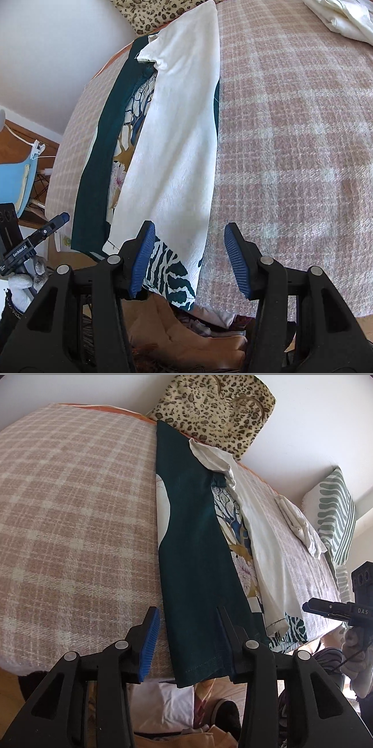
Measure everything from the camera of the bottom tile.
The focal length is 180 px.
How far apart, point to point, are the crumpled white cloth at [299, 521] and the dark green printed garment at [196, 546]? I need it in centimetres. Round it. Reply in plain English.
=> Just about 44 cm.
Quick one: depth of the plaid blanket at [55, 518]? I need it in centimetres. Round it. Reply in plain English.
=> About 14 cm.
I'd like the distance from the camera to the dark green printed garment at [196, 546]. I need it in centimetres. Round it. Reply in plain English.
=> About 20 cm from the camera.
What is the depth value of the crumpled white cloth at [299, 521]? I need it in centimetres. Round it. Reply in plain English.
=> About 46 cm.
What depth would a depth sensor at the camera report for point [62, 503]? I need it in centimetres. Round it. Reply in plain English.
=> Roughly 15 cm.
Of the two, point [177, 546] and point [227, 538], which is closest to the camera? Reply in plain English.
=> It looks like point [177, 546] is nearer.
